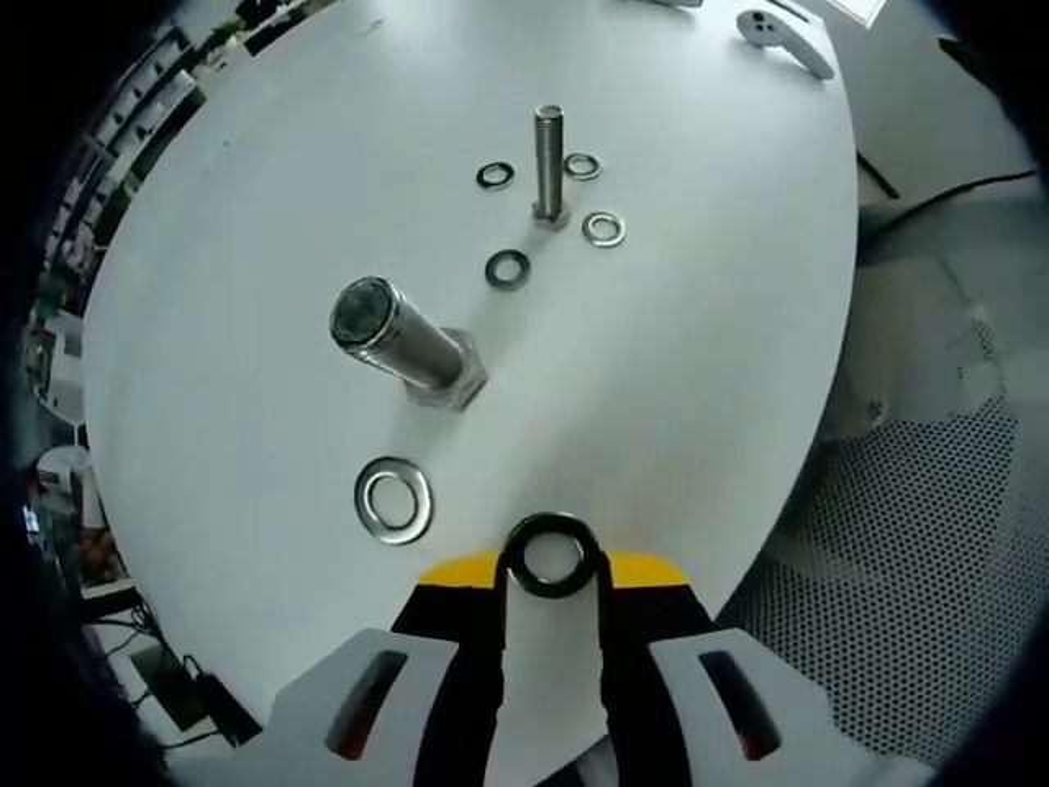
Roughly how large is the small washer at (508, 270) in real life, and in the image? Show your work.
Physical size ≈ 1.9 cm
Edges: (485, 270), (530, 270)
Size in pixels = 530 − 485 = 45 px
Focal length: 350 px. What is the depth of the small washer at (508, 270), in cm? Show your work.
Depth = focal length × physical size / size in pixels = 350 × 1.9 / 45 = 14.8 cm
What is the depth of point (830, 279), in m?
0.138
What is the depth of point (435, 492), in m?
0.129
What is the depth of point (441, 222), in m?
0.143
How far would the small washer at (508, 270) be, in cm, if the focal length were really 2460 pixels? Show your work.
Depth = focal length × physical size / size in pixels = 2460 × 1.9 / 45 = 103.9 cm
